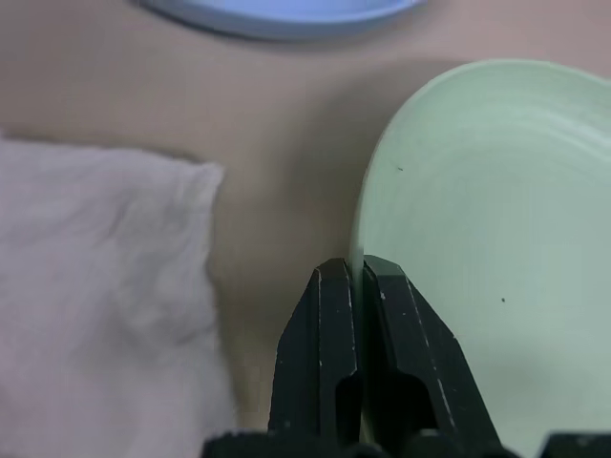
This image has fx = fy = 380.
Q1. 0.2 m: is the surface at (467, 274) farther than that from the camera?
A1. No

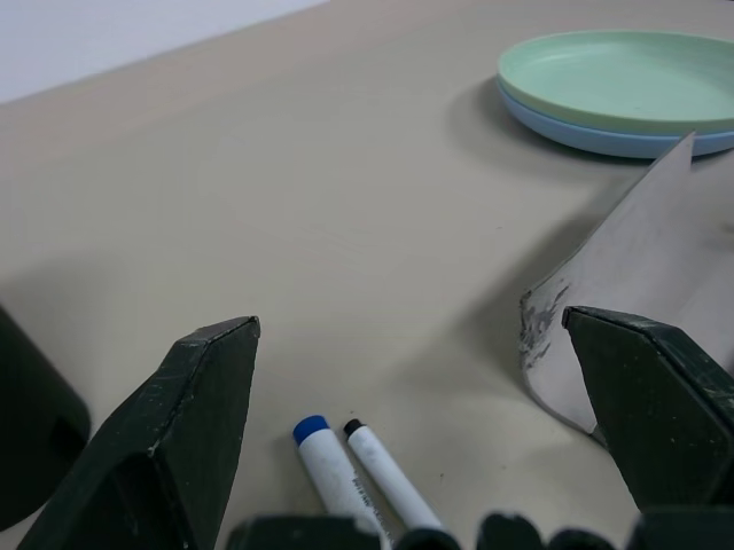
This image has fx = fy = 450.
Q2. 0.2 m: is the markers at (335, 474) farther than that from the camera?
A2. No

